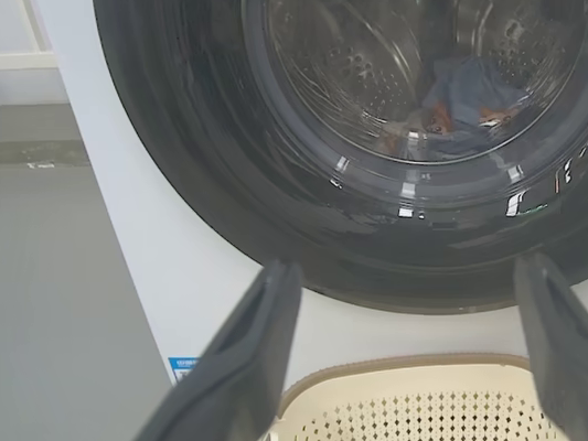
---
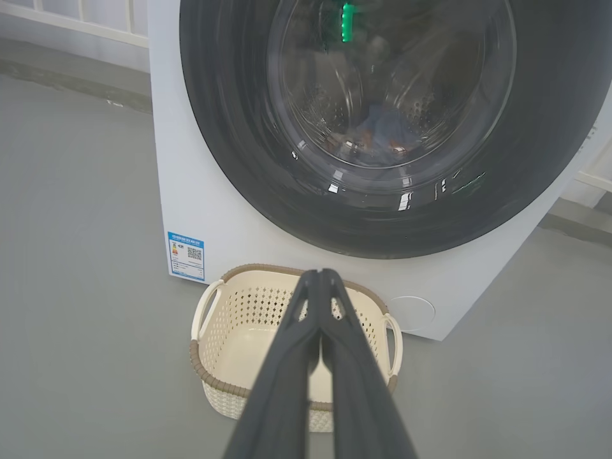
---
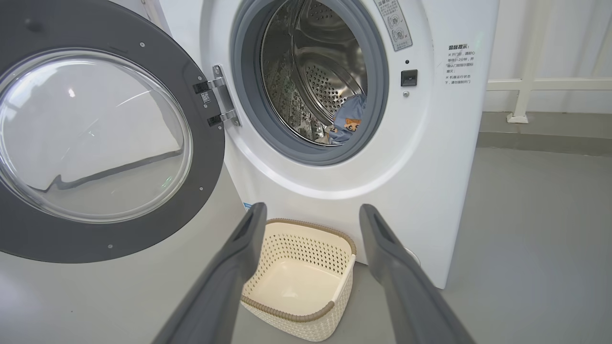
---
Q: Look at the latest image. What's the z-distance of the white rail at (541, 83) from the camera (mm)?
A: 777 mm.
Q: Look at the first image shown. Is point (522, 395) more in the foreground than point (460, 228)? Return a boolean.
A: False
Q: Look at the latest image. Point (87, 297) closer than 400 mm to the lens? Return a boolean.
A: False
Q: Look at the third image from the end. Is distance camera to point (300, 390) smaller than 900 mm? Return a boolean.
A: True
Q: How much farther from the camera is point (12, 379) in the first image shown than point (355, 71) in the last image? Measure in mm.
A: 152 mm.
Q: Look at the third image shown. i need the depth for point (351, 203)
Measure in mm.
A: 487 mm.
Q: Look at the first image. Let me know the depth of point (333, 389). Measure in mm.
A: 562 mm.
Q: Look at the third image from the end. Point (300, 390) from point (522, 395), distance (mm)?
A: 221 mm.
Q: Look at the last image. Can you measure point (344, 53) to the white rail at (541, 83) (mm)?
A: 722 mm.
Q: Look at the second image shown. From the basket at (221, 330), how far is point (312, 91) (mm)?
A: 403 mm.
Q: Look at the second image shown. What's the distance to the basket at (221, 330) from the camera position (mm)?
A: 531 mm.
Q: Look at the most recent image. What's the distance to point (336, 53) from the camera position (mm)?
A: 646 mm.
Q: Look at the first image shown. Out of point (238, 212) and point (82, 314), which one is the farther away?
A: Point (82, 314).
